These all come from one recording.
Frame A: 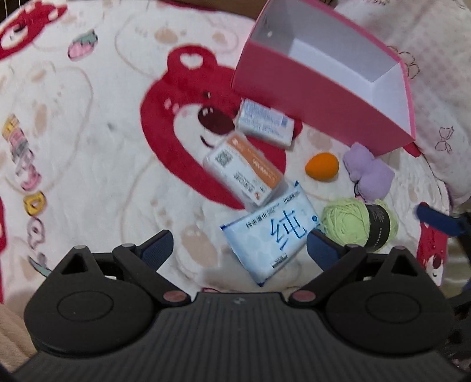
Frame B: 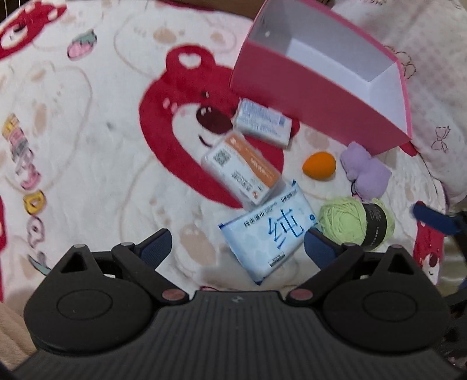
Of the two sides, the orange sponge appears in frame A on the right.
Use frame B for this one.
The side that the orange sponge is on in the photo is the right.
